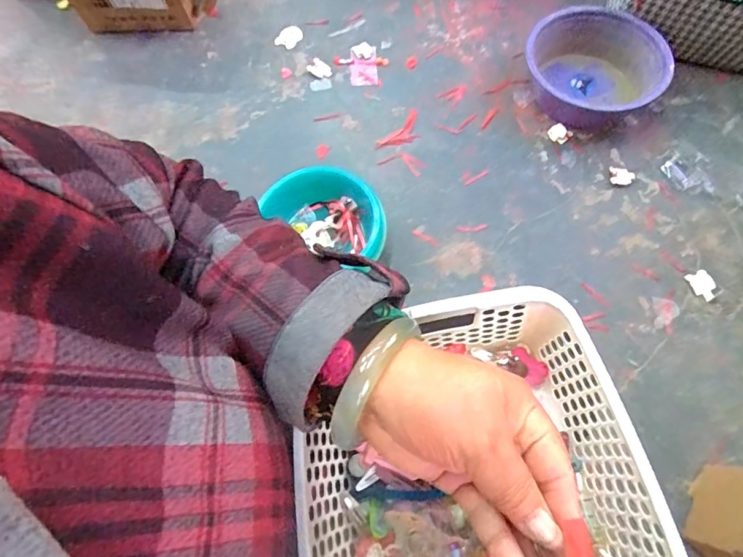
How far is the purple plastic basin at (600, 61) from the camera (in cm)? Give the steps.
Edges: (526, 65), (675, 65)
Real size ≈ 32.6 cm
Apparent size = 675 − 526 = 149 px
Focal length ≈ 450 px
Distance = focal length × real size ÷ apparent size = 450 × 32.6 ÷ 149 = 98.5 cm
